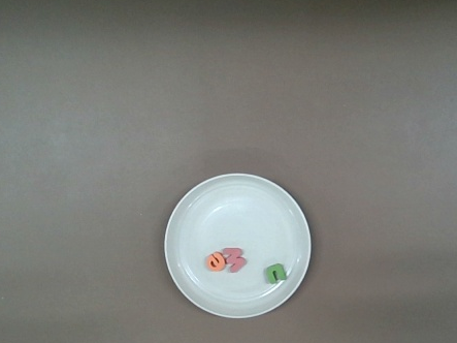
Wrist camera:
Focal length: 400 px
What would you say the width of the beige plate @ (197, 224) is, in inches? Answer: I'd estimate 7.8 in.
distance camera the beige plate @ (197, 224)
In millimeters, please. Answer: I'd estimate 553 mm.
